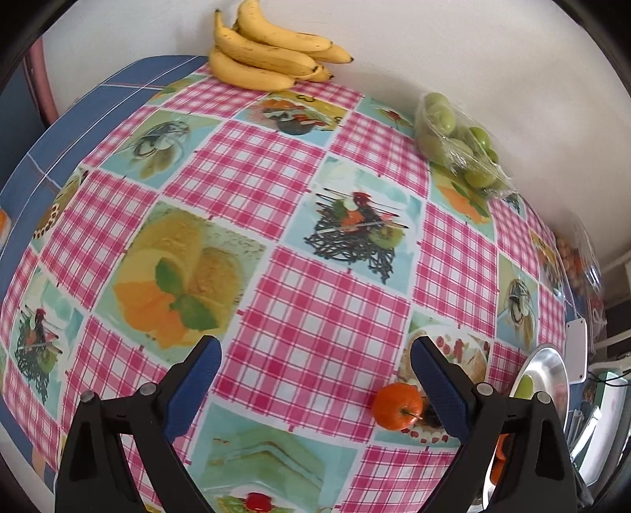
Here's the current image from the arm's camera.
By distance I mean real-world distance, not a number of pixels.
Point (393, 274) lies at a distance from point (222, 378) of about 16.3 cm.
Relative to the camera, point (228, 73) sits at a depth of 25.2 cm.
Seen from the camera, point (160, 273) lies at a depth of 16.4 cm.
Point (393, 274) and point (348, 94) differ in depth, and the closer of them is point (393, 274).
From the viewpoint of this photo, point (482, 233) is 25.7 cm away.
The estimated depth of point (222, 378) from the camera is 14.9 cm.
